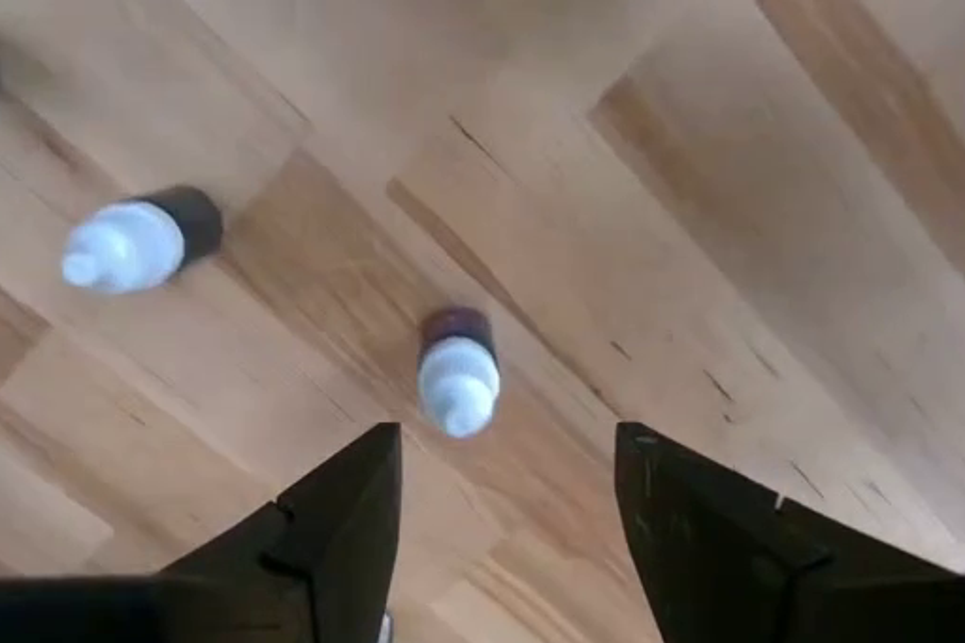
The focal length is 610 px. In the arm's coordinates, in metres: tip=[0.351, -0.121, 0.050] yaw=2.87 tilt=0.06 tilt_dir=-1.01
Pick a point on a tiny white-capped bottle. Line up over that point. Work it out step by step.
Tiny white-capped bottle: at (457, 374)
Spot straight below the gripper: (506, 351)
Error right in the picture ≈ -0.011 m
Error up in the picture ≈ 0.007 m, after correcting for the viewing angle (in raw pixels, the point is below the landing spot)
Picture right, in the arm's axes = (cos(yaw), sin(yaw)) = (cos(2.87), sin(2.87)) = (-0.963, 0.268)
Picture up, in the arm's axes = (-sin(yaw), cos(yaw)) = (-0.268, -0.963)
Move = error right * picture right + error up * picture up = -0.011 * (-0.963, 0.268) + 0.007 * (-0.268, -0.963) = (0.009, -0.010) m
Target = tip + move = (0.351, -0.121) + (0.009, -0.010) = (0.360, -0.131) m
Length of the move = sqrt(0.009^2 + (-0.010)^2) = 0.013 m
Lined up before moving (within 0.02 m)? 0.013 < 0.02, so yes
